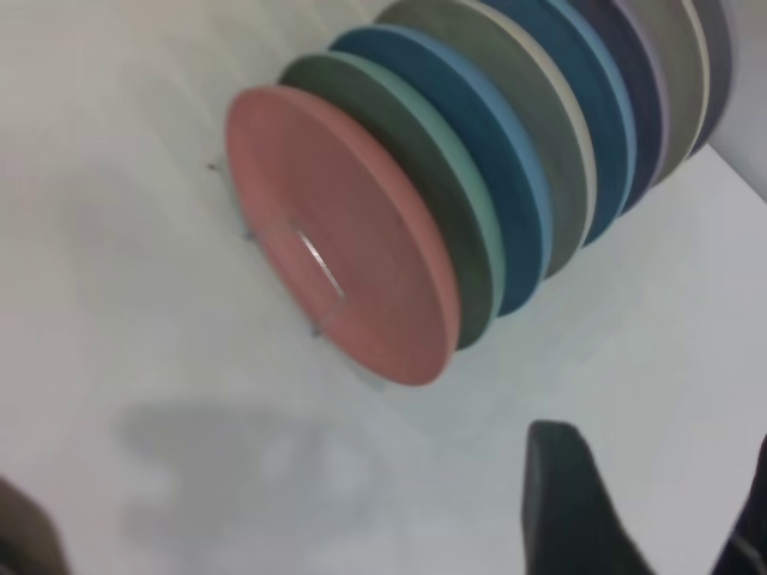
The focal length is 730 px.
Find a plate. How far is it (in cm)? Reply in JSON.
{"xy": [344, 228], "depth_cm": 43.7}
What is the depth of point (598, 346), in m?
0.603
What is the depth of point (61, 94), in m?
0.498
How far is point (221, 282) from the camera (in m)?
0.514
